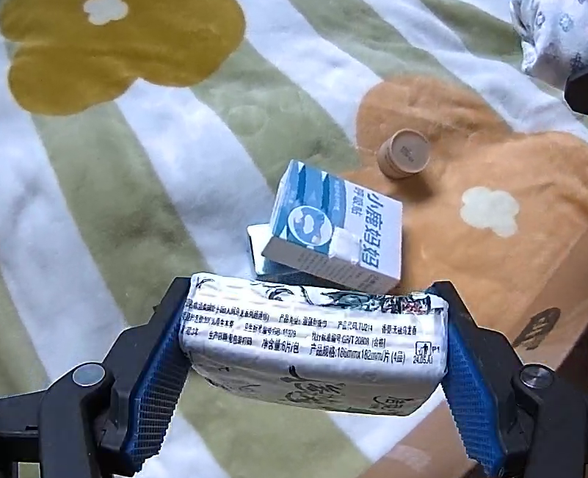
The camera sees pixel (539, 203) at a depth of 34.2 centimetres.
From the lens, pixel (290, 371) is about 10.0 centimetres away.
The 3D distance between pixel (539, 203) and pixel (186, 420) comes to 31.9 centimetres.
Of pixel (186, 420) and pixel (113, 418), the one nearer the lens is pixel (113, 418).
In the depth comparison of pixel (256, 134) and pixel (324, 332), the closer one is pixel (324, 332).
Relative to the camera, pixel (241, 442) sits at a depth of 26.3 centimetres.
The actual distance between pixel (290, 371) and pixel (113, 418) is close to 4.1 centimetres.
